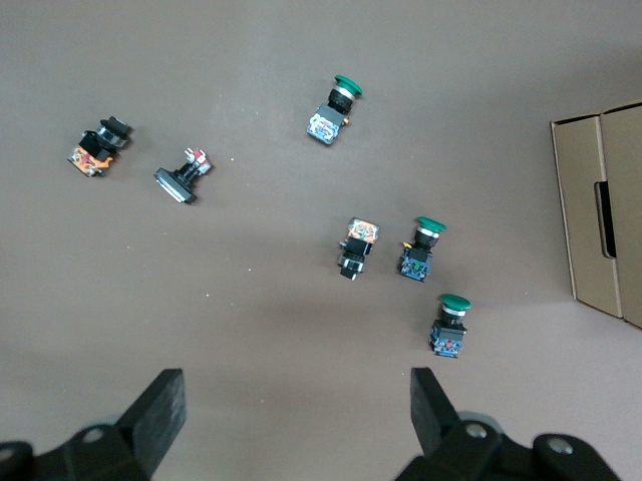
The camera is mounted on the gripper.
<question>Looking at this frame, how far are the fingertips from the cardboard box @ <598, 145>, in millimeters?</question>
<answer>Close to 432 mm.</answer>
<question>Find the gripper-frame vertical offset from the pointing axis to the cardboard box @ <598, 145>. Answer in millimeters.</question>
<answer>Go 134 mm up.</answer>
